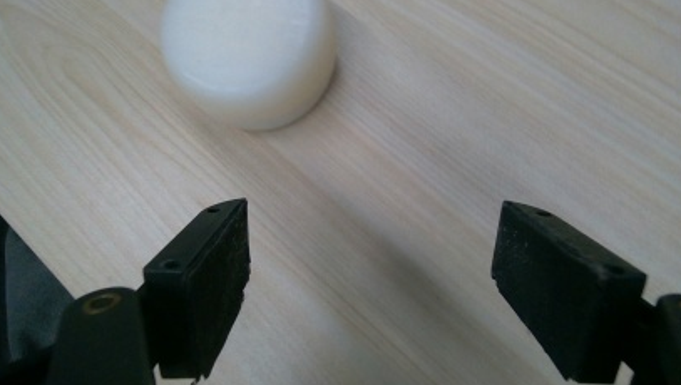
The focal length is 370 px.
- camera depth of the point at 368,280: 14.3 centimetres
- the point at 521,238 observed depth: 8.6 centimetres
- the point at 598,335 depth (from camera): 6.6 centimetres
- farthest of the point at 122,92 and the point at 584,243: the point at 122,92
